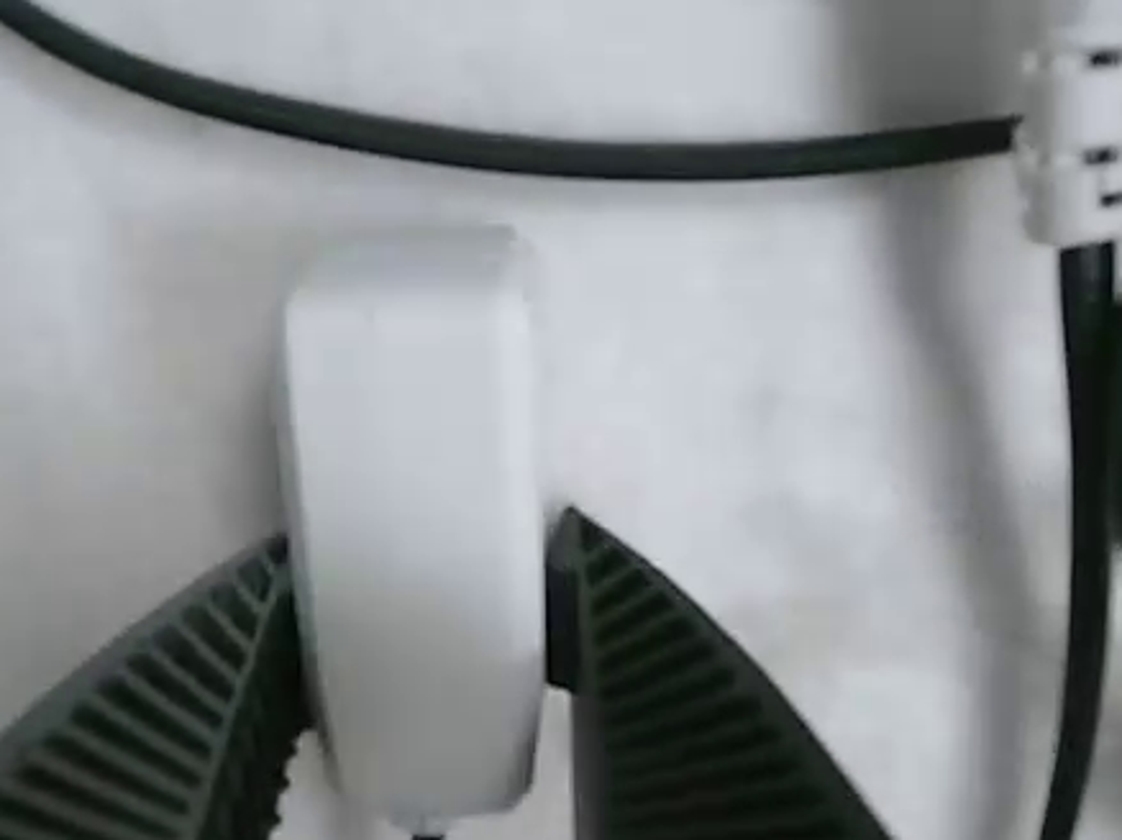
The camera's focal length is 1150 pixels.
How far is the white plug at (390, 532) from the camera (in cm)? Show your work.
Real span ≈ 2.2 cm
Opposite edges: (290, 538), (541, 525)
Span in pixels = √((541 - 290)² + (538 - 525)²) = 251 px
Depth = focal length · real span / span in pixels = 1150 · 2.2 / 251 = 10.1 cm
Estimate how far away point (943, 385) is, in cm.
11.1
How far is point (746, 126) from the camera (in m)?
0.107
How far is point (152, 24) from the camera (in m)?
0.110
